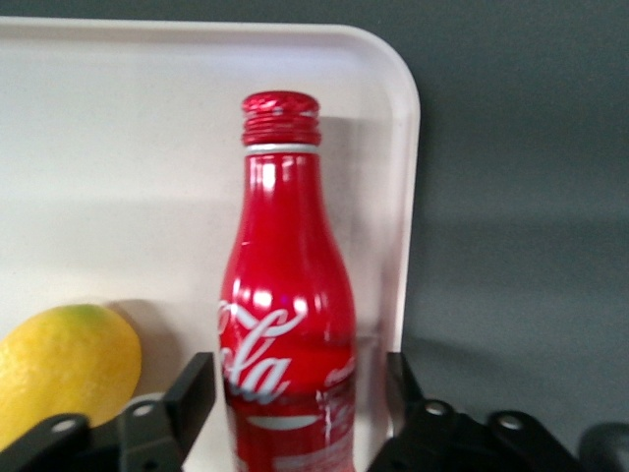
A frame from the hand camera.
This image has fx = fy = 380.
farther from viewpoint the spot at pixel [368, 334] vs the coke bottle near [286, 325] = the spot at pixel [368, 334]
range to the spot at pixel [232, 369] = 5.1 inches
the spot at pixel [413, 111] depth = 6.2 inches
